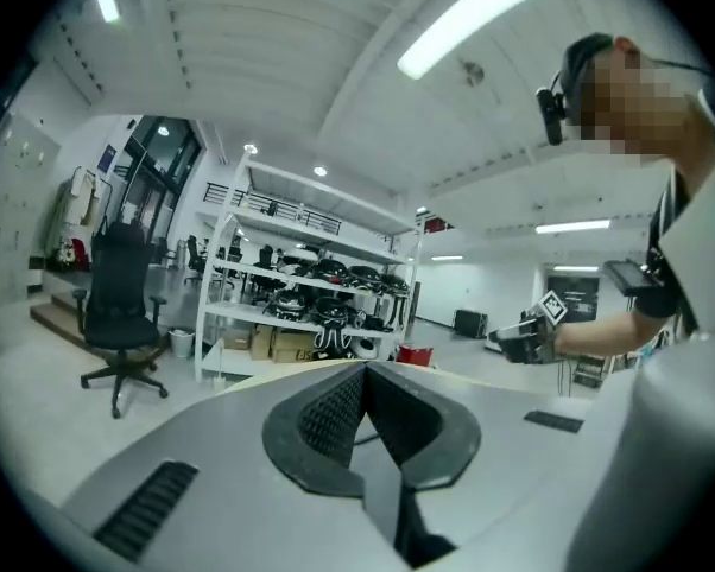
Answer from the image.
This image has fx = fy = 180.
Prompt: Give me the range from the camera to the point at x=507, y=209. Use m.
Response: 2.4

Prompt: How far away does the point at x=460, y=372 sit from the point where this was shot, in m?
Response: 2.5

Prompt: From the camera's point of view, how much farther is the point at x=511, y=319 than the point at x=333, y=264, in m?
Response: 2.0

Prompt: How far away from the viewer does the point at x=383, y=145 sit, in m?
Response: 1.9

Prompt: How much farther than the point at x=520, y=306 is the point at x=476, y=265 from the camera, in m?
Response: 1.2

